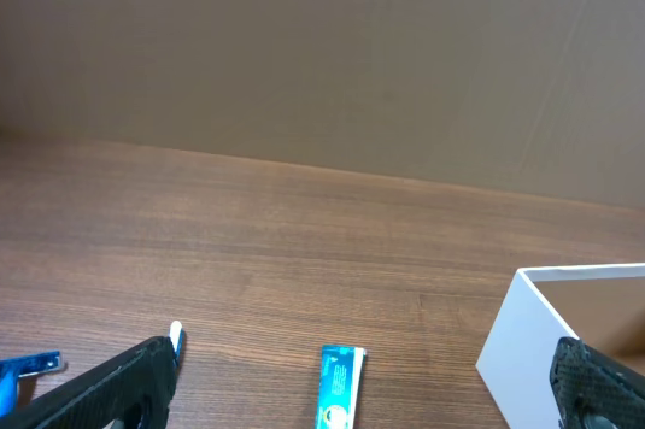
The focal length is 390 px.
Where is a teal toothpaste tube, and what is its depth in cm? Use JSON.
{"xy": [342, 357], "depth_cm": 29.4}
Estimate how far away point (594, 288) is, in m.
0.289
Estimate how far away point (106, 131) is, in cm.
58.2
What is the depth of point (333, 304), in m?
0.355
